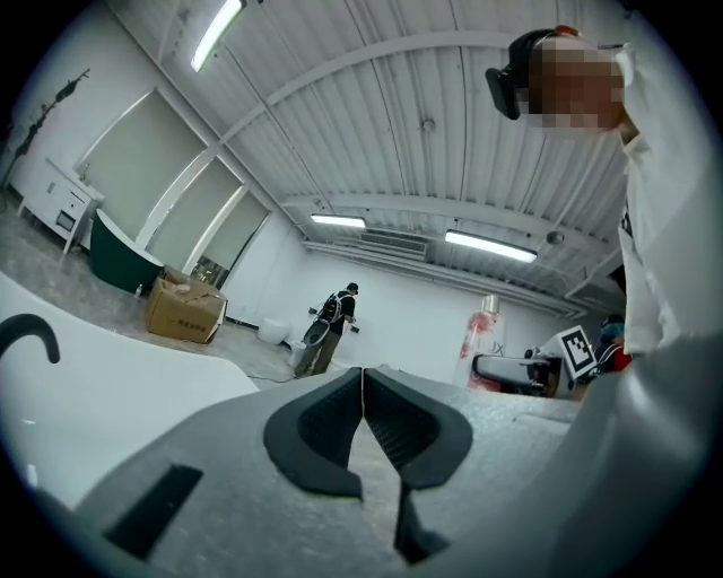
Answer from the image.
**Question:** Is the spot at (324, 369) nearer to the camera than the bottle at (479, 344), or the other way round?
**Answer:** The bottle at (479, 344)

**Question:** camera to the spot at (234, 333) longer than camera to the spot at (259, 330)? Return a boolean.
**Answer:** False

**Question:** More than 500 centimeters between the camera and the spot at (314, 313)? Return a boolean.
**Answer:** False

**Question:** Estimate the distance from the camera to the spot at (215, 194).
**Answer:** ~238 centimeters

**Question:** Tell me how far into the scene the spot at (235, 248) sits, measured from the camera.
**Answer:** ~308 centimeters

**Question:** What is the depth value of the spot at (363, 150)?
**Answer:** ~178 centimeters

